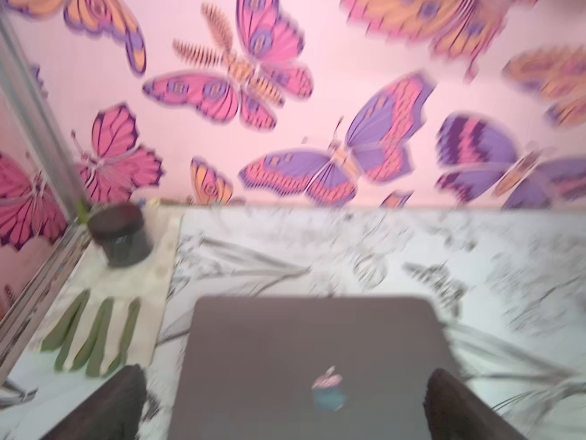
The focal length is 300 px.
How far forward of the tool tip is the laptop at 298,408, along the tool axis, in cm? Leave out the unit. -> 11.8
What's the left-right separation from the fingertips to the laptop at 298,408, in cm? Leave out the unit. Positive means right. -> 1.2
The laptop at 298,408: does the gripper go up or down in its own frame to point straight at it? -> down
